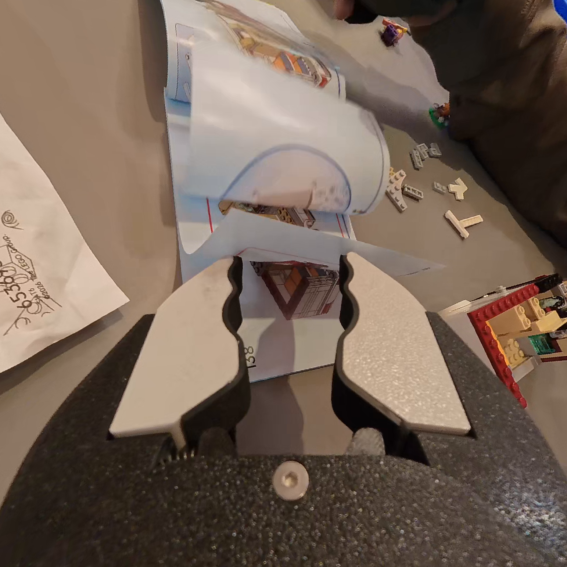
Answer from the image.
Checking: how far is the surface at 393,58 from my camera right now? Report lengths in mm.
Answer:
That's 361 mm.
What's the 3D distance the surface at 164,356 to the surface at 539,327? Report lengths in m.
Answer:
0.233 m or so.
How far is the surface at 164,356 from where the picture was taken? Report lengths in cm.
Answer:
7.9 cm, roughly.
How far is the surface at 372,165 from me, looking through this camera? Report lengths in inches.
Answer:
Estimated at 7.4 in.
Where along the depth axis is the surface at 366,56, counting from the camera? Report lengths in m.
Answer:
The depth is 0.336 m.
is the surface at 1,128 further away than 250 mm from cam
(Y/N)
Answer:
N
